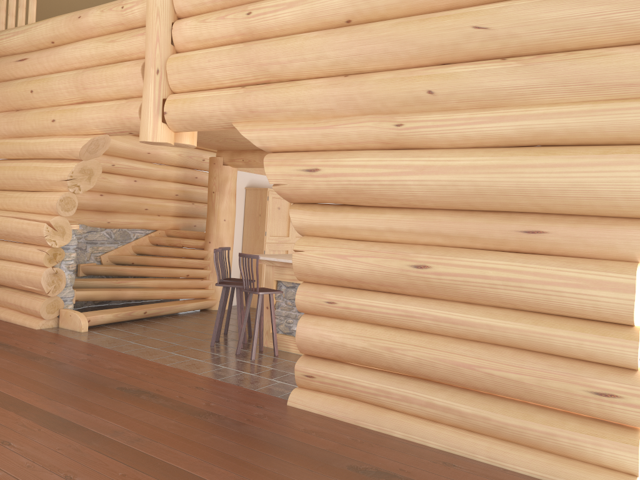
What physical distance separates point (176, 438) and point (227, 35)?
4200mm

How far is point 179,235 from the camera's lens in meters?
11.1

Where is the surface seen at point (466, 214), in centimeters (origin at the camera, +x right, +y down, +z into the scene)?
(122, -21, 461)

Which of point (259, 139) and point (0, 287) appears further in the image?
point (0, 287)

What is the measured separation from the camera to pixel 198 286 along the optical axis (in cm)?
1043

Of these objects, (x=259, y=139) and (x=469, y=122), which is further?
(x=259, y=139)

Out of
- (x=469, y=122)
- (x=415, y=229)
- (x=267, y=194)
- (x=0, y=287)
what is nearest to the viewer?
(x=469, y=122)

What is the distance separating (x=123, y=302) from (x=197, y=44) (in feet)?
19.5

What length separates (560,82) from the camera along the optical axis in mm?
4100

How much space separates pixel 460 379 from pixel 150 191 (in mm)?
7984

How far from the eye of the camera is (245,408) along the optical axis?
5145mm

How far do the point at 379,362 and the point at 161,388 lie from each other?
7.44ft

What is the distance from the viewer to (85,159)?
25.0 ft

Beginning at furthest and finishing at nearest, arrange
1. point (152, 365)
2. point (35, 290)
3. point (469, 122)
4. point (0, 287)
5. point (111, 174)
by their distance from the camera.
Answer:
point (111, 174)
point (0, 287)
point (35, 290)
point (152, 365)
point (469, 122)

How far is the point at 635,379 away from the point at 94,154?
684 cm

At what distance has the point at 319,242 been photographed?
5.31 meters

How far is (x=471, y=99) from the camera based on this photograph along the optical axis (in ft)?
14.8

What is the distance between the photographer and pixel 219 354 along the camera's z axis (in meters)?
7.11

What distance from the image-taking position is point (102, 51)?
7266mm

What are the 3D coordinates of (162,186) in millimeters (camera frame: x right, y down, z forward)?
(-3134, -1061, 11005)

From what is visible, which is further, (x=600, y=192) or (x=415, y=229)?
(x=415, y=229)

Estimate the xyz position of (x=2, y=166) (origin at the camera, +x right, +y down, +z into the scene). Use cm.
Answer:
(-493, -114, 862)

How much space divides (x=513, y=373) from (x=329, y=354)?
5.57 ft
